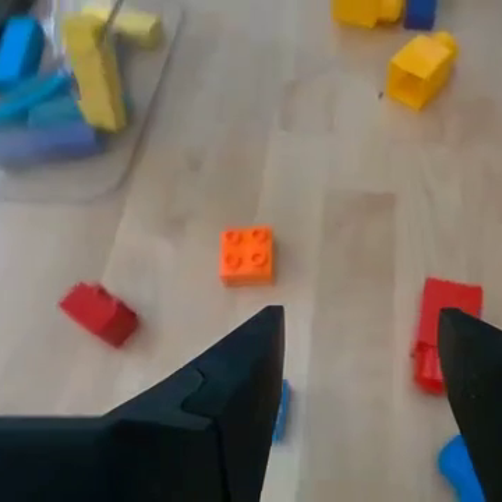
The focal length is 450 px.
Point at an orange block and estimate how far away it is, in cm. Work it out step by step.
Pixel: (247, 243)
Edge pixels: (246, 229), (246, 285)
Span in pixels = 285 - 229 = 56 px
Actual span ~ 3.4 cm
Depth = focal length * actual span / span in pixels = 450 * 3.4 / 56 = 27.3 cm
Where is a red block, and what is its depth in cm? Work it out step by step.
Pixel: (98, 311)
Edge pixels: (71, 290), (129, 335)
Span in pixels = sqrt((129 - 71)**2 + (335 - 290)**2) = 73 px
Actual span ~ 4.1 cm
Depth = focal length * actual span / span in pixels = 450 * 4.1 / 73 = 25.3 cm
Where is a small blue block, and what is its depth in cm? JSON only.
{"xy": [20, 46], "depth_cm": 37.4}
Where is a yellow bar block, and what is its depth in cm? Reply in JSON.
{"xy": [138, 25], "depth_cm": 37.1}
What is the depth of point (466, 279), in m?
0.28
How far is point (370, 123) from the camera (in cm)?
34.0
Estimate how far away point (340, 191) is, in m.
0.31
